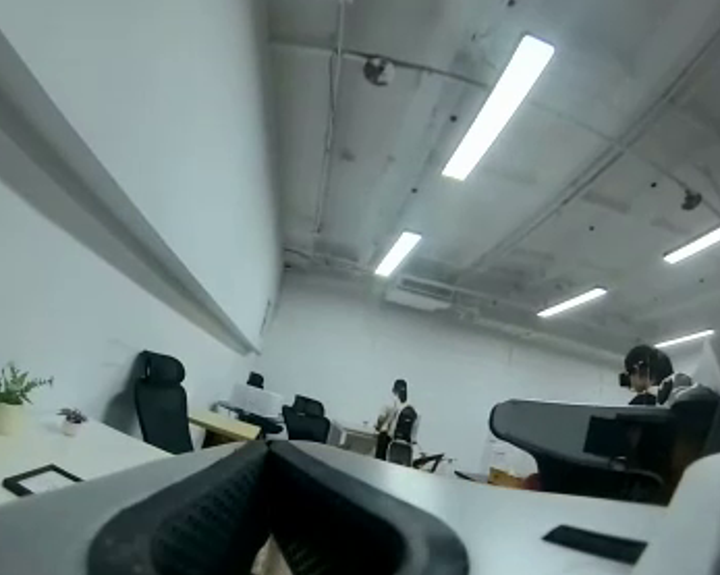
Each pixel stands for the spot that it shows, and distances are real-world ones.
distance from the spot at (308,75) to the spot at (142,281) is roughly 1.9 m
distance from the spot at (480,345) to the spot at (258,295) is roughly 3.9 m
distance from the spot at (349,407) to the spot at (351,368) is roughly 0.6 m
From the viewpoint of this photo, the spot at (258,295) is 3.3 m away.
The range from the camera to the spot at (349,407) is 4.7 m.
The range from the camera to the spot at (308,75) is 2.0 m.
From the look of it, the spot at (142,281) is 1.2 m from the camera.
